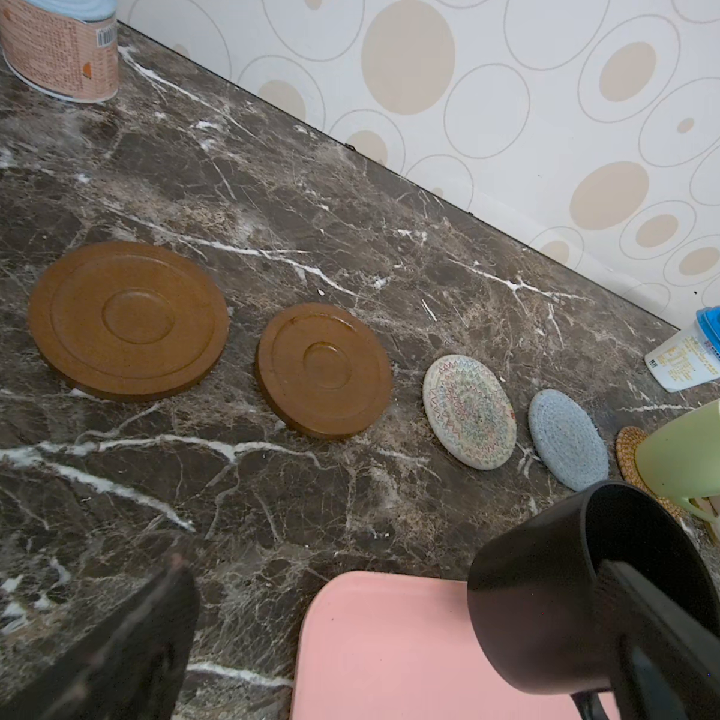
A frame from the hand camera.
Question: Would a gripper nudging the black cup located at <531, 571> straight to the image's vertical midline push it left or right? Format: JSON
Answer: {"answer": "left"}

Question: Where, left or right, would the black cup located at <531, 571> be in a left-right mirrored copy of the picture? Format: JSON
Answer: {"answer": "left"}

